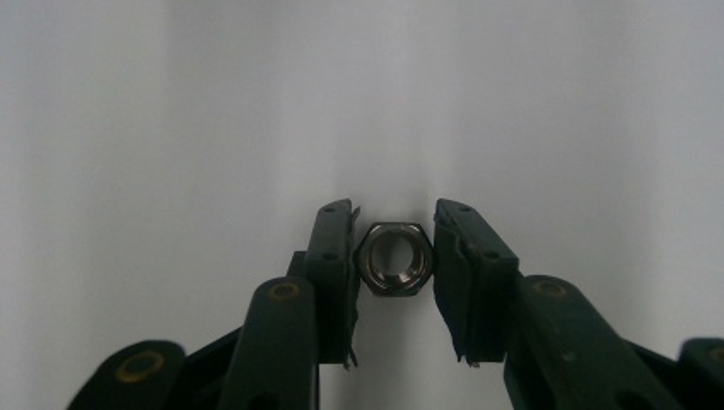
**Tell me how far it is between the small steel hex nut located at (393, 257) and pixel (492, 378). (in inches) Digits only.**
2.0

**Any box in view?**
Nope

